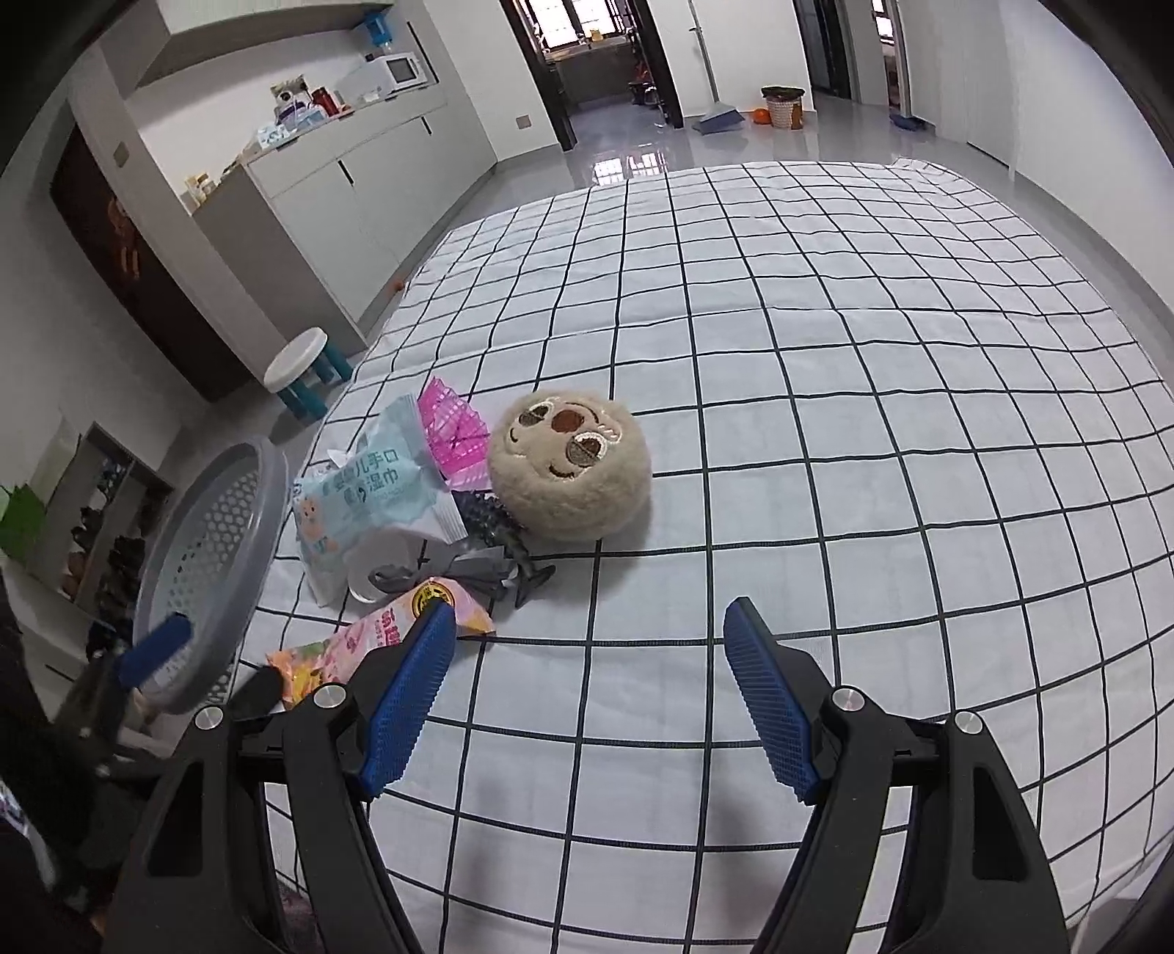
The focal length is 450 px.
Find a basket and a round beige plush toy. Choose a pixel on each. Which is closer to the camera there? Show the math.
Basket: at (212, 542), depth ≈ 38.0 cm
Round beige plush toy: at (569, 467), depth ≈ 17.1 cm
Comparison: 17.1 < 38.0
Closer: round beige plush toy
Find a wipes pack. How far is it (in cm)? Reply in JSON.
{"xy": [367, 493], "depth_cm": 18.9}
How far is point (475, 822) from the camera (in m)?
0.140
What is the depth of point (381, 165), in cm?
136.4
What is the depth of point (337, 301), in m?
1.250
